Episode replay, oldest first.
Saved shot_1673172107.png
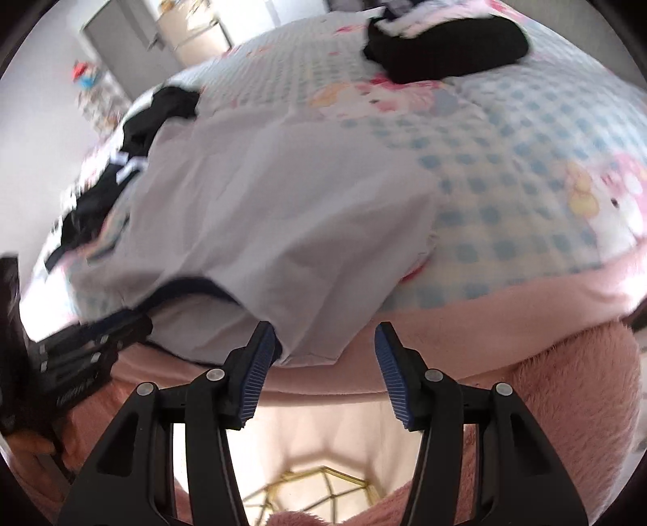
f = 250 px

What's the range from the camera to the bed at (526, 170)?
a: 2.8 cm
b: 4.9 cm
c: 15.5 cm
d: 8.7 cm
c
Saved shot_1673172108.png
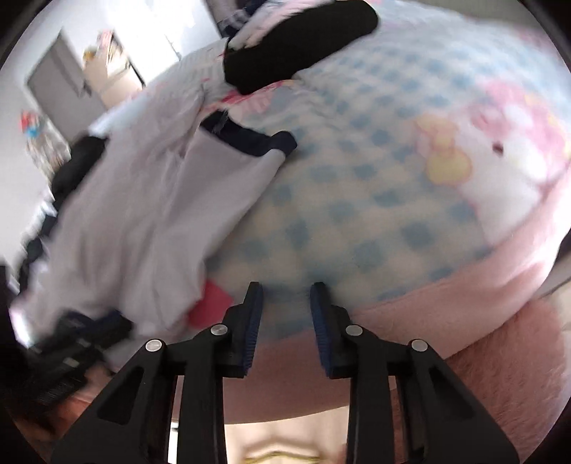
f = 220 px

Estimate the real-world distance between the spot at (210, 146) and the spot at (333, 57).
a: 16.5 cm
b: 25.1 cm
b
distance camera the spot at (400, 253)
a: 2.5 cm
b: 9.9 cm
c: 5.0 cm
b
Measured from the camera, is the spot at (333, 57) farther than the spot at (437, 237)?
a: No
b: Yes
b
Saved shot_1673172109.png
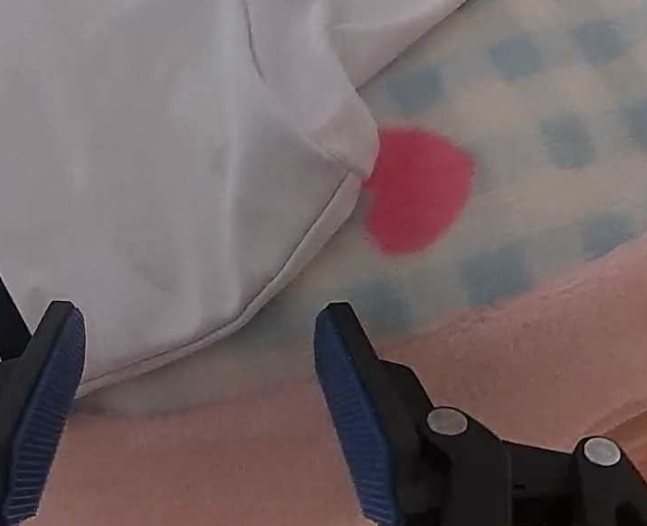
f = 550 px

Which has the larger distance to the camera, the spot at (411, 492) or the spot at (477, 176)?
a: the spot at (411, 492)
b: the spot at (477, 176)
b
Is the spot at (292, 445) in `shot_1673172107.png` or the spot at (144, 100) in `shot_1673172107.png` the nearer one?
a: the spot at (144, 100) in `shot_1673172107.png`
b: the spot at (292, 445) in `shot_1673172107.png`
b
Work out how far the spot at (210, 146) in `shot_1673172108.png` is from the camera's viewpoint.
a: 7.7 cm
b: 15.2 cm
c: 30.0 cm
b
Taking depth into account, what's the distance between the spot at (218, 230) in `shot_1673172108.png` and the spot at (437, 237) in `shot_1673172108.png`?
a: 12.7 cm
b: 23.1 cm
a
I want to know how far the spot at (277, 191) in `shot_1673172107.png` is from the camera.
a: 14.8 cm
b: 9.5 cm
a
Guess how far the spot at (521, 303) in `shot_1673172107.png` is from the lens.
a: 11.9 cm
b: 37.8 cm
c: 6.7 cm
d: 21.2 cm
a
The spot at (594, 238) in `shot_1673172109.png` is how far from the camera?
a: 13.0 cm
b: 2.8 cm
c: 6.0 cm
a
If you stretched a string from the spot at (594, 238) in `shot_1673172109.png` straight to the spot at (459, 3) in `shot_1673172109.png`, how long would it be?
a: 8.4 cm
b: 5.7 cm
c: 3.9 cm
a
